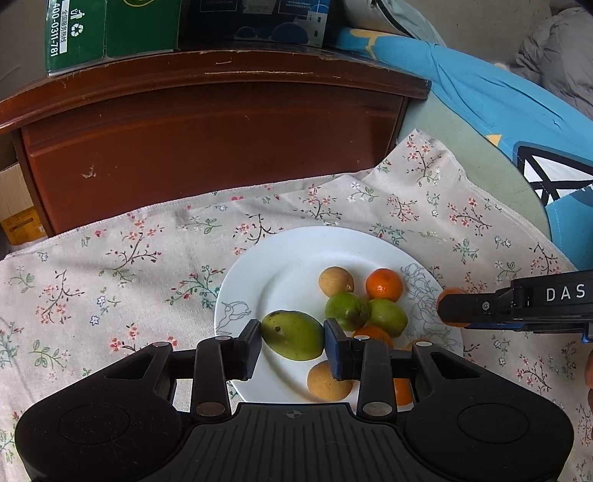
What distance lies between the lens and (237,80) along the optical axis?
0.211m

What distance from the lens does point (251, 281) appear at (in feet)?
0.725

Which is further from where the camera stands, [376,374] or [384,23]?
[384,23]

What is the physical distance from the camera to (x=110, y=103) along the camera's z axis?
0.177 m

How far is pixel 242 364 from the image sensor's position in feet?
0.326

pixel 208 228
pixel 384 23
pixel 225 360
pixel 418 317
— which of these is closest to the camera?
pixel 225 360

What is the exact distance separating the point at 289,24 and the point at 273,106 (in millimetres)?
251

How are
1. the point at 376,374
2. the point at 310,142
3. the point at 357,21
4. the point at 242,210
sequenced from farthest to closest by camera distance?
the point at 357,21
the point at 310,142
the point at 242,210
the point at 376,374

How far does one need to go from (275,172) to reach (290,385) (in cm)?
23.0

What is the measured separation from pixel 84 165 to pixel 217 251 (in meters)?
0.152

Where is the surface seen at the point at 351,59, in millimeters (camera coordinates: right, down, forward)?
(61, -205, 269)

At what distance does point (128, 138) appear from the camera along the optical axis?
0.208 meters

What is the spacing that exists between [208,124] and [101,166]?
0.108 m

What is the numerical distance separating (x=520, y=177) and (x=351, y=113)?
0.208m

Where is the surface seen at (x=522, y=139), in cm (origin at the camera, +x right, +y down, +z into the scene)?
(24.2, -11.4, 22.0)

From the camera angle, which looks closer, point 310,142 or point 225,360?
point 225,360

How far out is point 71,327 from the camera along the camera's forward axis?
16.8cm

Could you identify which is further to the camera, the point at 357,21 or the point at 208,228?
the point at 357,21

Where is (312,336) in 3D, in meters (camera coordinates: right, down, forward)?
(0.008, 0.047, 0.135)

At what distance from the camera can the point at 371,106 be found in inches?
12.29

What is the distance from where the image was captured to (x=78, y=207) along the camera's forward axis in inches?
8.64

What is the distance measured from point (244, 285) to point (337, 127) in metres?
0.213

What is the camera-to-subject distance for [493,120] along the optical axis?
0.245m
